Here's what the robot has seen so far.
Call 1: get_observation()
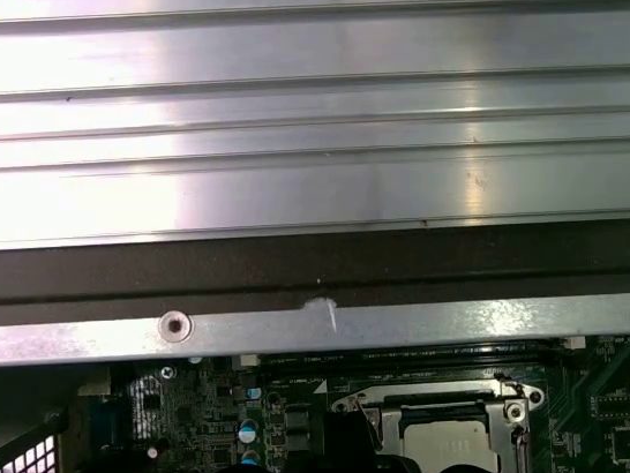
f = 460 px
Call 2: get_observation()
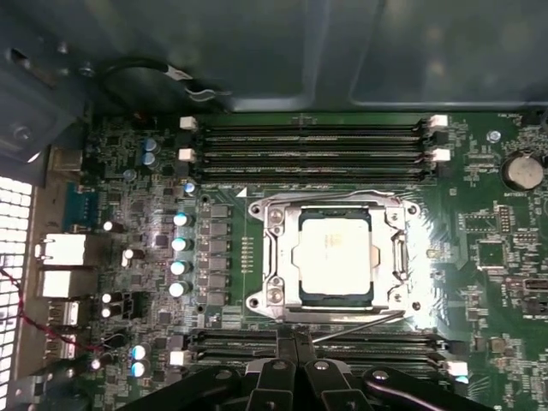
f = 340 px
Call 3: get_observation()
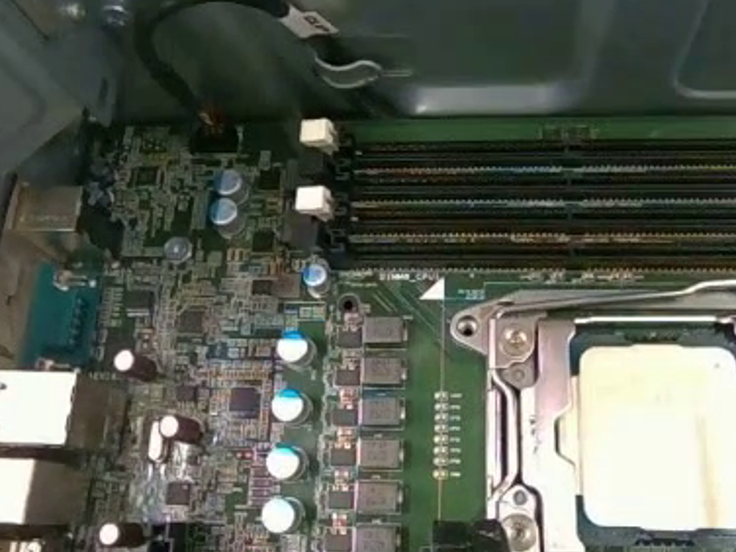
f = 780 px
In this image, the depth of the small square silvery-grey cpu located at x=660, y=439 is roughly 181 mm.
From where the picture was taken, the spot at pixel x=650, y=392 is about 184 mm away.
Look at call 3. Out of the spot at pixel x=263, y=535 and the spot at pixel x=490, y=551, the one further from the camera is the spot at pixel x=263, y=535.
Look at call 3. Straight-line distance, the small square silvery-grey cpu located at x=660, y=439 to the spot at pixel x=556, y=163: 79 mm.
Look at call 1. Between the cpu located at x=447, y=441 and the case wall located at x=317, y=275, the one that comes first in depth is the case wall.
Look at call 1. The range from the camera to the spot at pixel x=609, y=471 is 215 mm.
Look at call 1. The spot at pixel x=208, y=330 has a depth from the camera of 72 mm.
